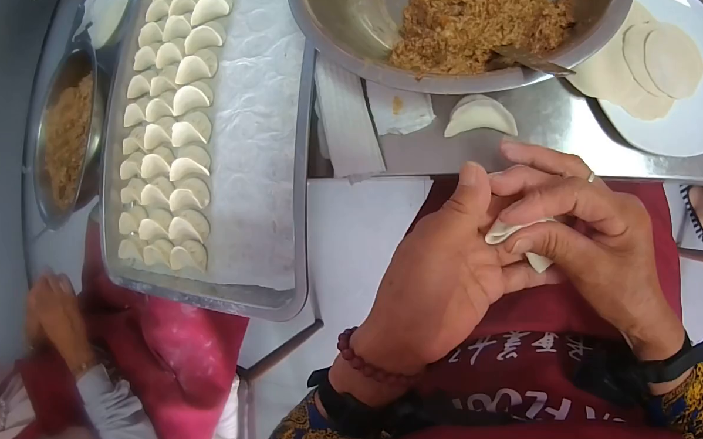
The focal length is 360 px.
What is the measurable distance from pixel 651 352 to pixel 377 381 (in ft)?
0.634

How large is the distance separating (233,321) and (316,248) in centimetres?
34.8

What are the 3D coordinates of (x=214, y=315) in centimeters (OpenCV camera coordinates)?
(-23.2, 15.3, 55.1)

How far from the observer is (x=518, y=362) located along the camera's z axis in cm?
26.1

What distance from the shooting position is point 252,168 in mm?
368

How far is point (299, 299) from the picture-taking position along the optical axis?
30.3 cm

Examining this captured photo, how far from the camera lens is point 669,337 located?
0.164 meters

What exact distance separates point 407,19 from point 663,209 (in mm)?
368

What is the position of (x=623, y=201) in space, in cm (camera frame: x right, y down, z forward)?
(14.8, -1.1, 15.7)

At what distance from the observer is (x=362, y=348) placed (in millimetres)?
211

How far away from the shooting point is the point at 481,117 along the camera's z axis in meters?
0.274

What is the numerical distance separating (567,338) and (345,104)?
286mm

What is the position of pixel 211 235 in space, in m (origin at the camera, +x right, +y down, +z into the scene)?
(-0.162, 0.017, 0.392)

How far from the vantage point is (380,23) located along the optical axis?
12.18 inches

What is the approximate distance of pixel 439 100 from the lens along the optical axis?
0.302 meters

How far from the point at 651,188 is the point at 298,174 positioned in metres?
0.404

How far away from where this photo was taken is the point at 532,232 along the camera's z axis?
0.190 metres
